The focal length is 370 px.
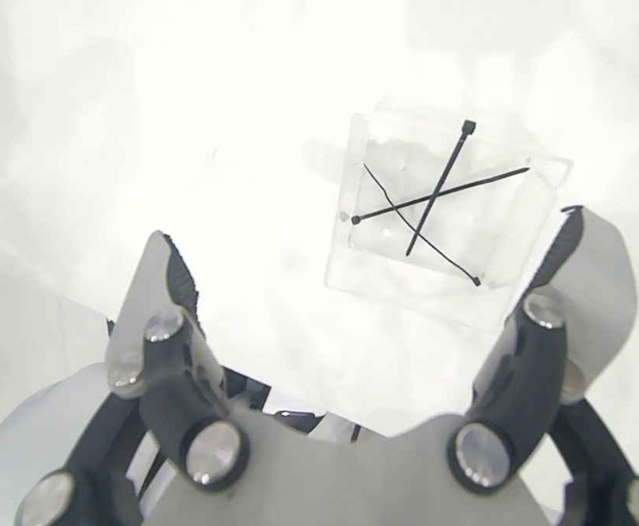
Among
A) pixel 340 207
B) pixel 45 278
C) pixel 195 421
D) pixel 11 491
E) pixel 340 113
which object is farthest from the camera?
pixel 11 491

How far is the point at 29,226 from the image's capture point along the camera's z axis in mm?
298

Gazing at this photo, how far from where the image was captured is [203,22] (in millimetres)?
177

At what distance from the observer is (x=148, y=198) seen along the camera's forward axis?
249mm

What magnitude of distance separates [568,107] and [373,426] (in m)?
0.259

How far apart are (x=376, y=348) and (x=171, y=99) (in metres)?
0.208

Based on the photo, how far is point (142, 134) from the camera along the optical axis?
0.224 metres

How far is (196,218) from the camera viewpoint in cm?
24.5

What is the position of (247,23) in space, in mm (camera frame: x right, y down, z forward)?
(-36, -125, 170)

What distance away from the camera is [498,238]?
184 millimetres

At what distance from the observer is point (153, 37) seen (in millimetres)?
190

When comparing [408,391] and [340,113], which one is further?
[408,391]

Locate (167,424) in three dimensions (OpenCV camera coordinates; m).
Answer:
(-0.028, 0.030, 0.074)

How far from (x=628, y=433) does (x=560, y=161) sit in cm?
19.6

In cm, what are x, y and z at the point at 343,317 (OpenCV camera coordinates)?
(2.0, 3.6, 24.7)

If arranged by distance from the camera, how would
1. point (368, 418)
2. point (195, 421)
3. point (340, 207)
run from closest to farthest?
point (195, 421), point (340, 207), point (368, 418)

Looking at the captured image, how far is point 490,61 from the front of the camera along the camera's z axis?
14.4 centimetres

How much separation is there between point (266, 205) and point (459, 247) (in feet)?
0.395

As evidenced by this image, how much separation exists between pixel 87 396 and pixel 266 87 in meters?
0.478

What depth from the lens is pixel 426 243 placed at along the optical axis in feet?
0.656

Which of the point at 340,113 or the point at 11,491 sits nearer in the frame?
the point at 340,113

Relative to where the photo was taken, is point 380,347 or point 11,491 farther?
point 11,491

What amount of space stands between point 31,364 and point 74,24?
88.68 inches
